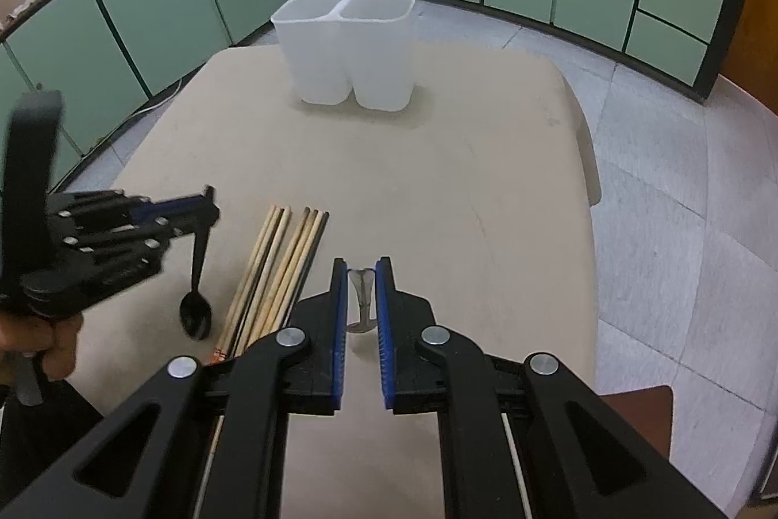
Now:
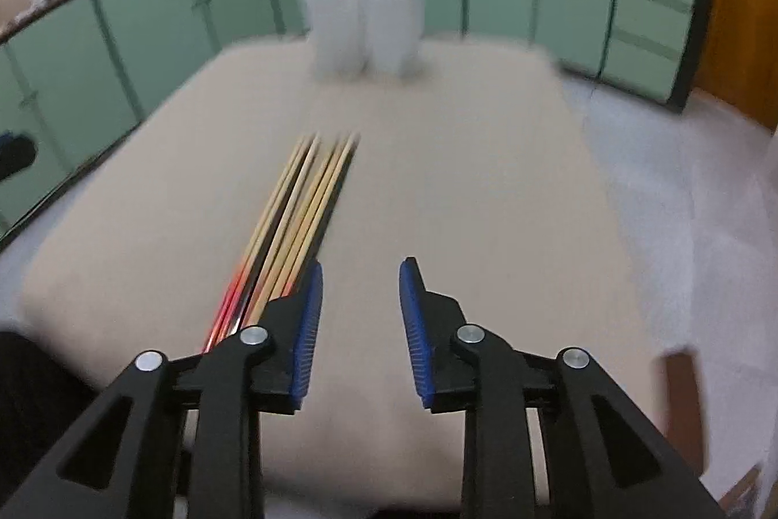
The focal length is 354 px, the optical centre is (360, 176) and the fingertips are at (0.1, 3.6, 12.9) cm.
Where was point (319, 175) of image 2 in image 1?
[295, 239]
